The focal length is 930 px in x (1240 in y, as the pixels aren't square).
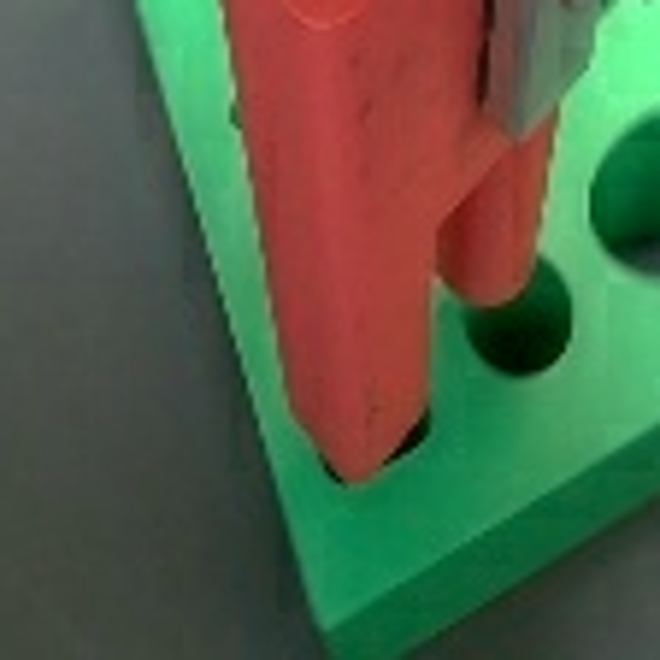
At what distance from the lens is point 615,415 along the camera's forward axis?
211mm

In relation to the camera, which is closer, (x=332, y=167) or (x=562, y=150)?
(x=332, y=167)

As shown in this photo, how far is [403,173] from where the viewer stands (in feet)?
0.447

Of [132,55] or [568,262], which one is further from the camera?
[132,55]

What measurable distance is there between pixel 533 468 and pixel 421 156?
90 mm

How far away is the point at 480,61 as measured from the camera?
0.442 ft

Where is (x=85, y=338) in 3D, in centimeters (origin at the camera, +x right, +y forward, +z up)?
(-7.3, 28.8, -0.1)

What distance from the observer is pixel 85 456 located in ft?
0.901

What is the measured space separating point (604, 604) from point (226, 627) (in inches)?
3.92

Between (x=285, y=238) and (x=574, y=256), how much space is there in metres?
0.102

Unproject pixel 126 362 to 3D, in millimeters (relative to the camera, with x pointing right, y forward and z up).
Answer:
(-60, 283, -7)

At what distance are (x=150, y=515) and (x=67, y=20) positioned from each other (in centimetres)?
14.6

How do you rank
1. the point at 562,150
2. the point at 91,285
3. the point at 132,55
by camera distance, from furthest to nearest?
the point at 132,55 > the point at 91,285 > the point at 562,150

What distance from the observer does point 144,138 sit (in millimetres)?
312

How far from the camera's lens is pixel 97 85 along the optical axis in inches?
12.65

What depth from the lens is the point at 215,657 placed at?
0.825 feet

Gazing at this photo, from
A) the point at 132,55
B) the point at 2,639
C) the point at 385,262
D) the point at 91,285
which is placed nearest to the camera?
the point at 385,262

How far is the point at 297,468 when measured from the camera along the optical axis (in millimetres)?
215

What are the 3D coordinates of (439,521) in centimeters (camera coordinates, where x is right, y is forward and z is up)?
(2.4, 20.7, -3.1)

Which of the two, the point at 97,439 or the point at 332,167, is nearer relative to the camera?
the point at 332,167

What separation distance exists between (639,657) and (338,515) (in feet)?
0.292

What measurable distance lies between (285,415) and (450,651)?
6.8 cm

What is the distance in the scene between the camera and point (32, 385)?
284 millimetres
